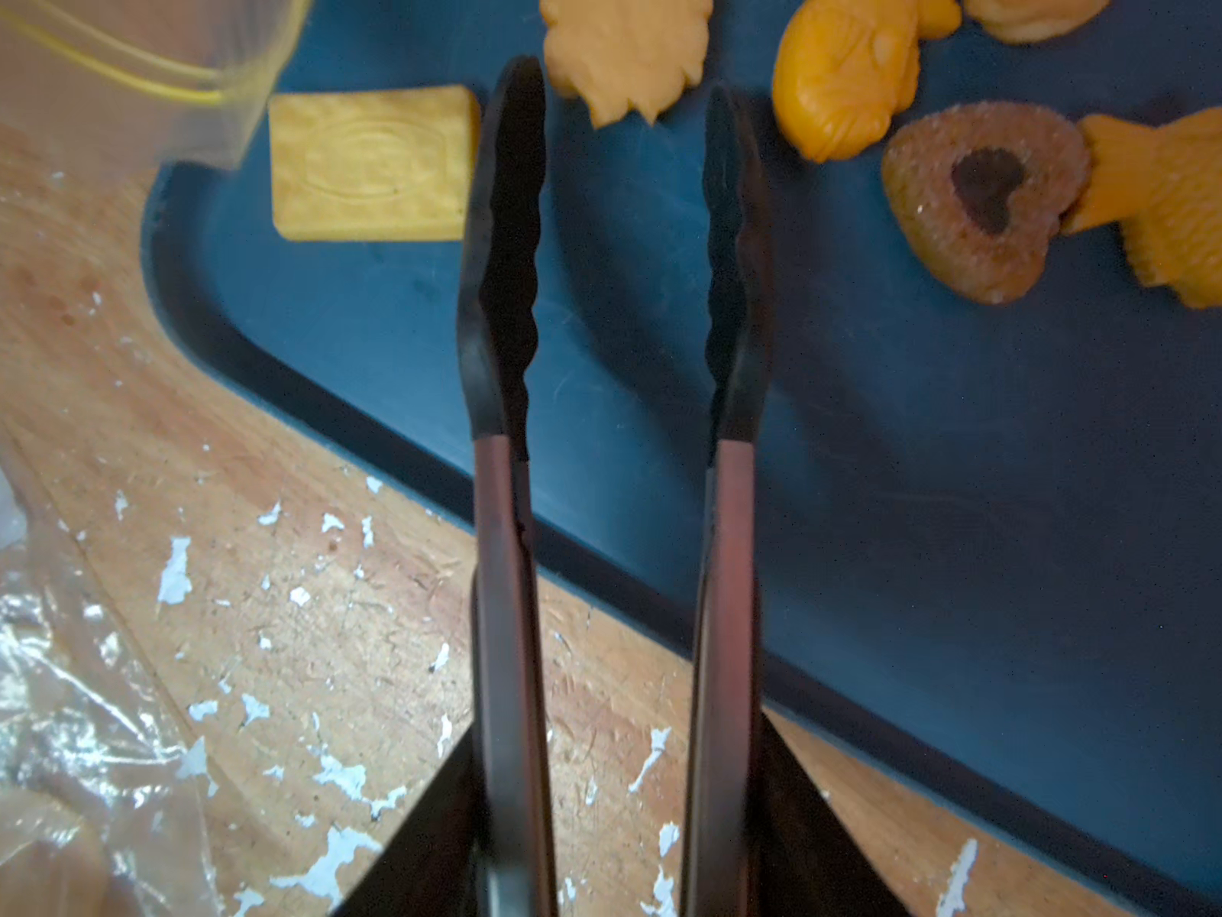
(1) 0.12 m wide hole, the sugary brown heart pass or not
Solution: yes
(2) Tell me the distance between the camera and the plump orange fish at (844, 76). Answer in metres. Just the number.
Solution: 0.129
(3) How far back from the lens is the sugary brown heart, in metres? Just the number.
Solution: 0.136
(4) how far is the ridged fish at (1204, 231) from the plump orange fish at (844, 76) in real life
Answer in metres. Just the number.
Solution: 0.101
